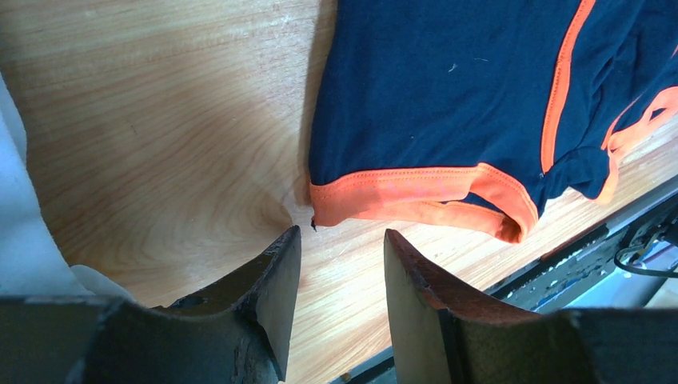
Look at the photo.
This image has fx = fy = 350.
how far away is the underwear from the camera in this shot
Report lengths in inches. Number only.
6.1

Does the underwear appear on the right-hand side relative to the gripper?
Yes

